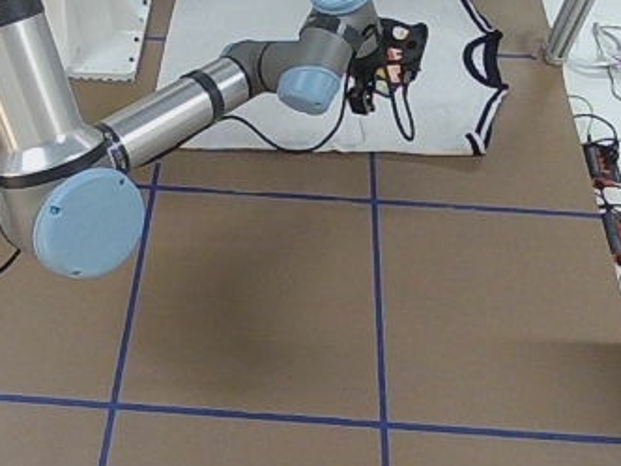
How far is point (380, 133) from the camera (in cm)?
131.3
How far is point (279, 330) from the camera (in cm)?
109.2
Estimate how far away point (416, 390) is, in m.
1.037
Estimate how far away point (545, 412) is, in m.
1.018
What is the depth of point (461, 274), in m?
1.154
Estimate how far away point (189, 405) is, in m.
1.026
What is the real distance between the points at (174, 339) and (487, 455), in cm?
48.8
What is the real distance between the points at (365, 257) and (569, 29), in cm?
64.3
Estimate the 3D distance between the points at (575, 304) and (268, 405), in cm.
52.8
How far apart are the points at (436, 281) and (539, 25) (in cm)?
71.2
